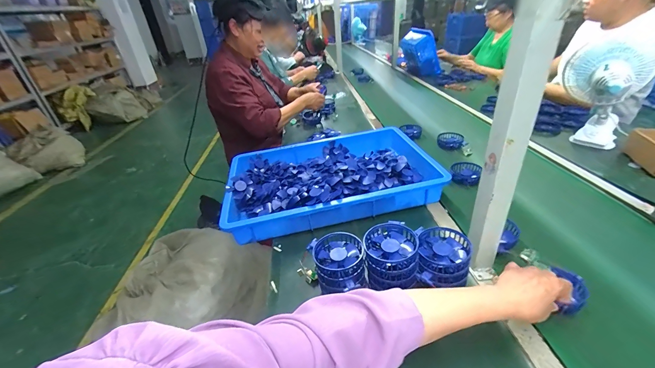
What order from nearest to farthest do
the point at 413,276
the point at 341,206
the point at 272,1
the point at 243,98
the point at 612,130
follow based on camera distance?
the point at 413,276
the point at 341,206
the point at 612,130
the point at 243,98
the point at 272,1

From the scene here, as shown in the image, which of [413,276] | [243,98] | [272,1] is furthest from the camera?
[272,1]

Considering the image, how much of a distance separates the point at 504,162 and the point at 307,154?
23.66 inches

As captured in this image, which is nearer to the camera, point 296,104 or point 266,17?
point 266,17

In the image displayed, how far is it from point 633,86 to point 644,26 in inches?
17.75

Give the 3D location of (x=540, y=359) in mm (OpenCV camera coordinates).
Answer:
(308, 254, 405)

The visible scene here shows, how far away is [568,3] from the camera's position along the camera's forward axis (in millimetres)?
315

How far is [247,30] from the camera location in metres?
1.055

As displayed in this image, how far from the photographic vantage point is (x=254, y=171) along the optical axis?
2.796 ft

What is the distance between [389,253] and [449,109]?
3.276ft

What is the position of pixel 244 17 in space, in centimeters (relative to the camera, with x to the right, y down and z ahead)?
(-30.5, -61.7, 103.4)

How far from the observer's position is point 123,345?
7.30 inches

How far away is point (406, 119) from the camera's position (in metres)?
1.435

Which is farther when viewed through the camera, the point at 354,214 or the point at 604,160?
the point at 604,160

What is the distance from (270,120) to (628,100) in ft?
4.742

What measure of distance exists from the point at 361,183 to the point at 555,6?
45.1 centimetres

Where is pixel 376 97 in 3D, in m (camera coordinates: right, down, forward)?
(0.290, -0.506, 1.645)

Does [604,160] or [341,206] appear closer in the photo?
[341,206]

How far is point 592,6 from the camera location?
103.3 centimetres

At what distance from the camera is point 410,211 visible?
0.711m

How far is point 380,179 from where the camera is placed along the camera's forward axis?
707 mm

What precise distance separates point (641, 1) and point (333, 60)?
6.226 ft

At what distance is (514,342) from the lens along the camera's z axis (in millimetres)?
429
